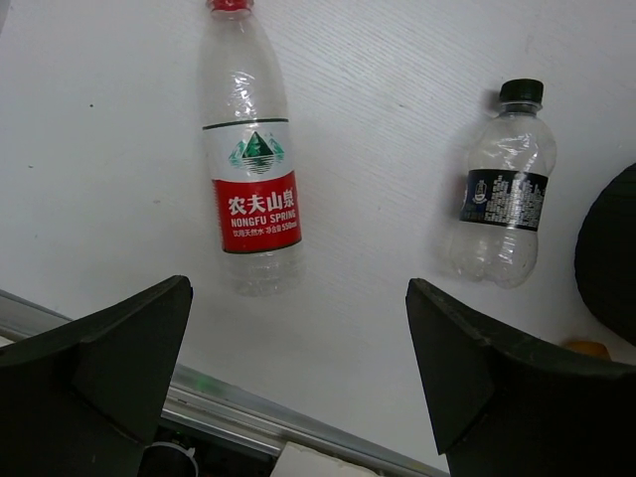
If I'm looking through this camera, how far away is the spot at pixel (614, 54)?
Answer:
around 0.311 meters
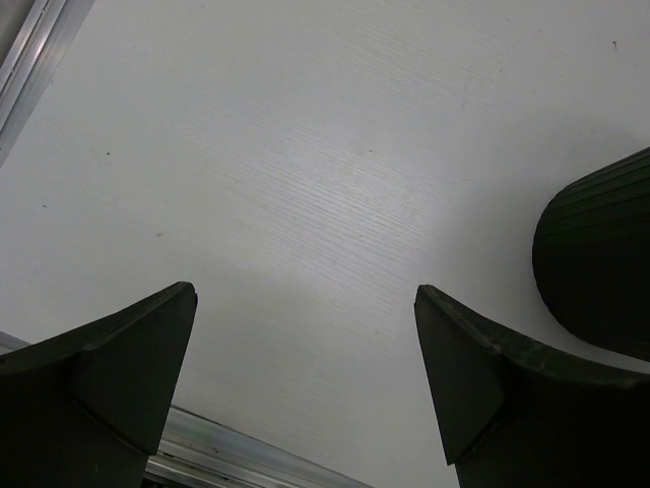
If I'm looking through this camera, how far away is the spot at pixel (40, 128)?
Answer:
around 0.365 meters
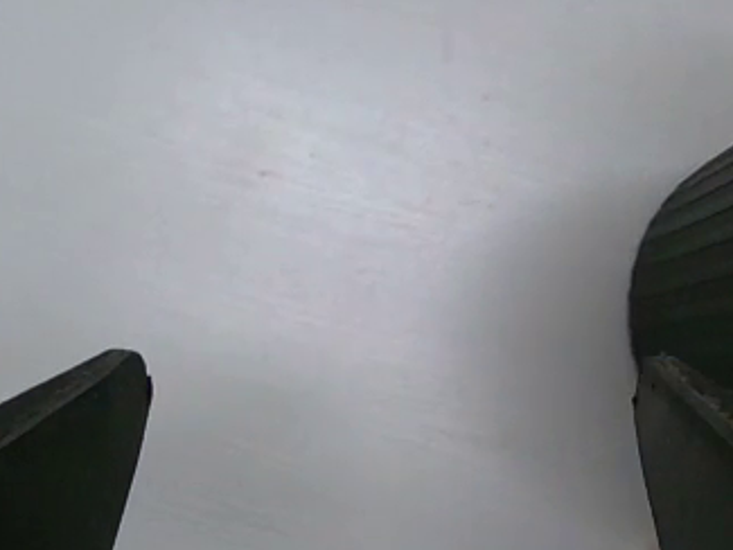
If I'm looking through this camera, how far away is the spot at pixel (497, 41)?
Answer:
around 0.443 meters
